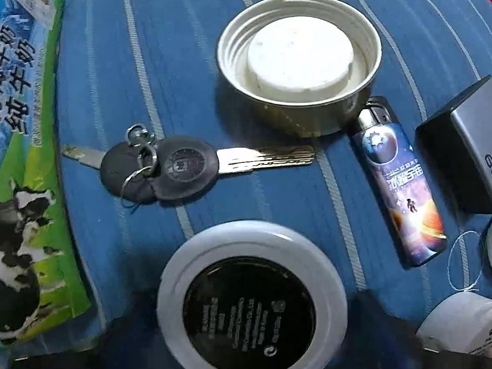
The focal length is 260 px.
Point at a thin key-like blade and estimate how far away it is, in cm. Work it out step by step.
Position in the image: (238, 159)
Endpoints: (219, 162), (314, 152)
Size in pixels = √((314 - 219)² + (162 - 152)²) = 96 px
Actual size ≈ 4.1 cm
Distance = focal length × actual size / size in pixels = 260 × 4.1 / 96 = 11.1 cm
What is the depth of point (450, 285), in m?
0.104
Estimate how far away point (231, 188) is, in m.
0.107
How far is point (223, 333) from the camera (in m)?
0.084
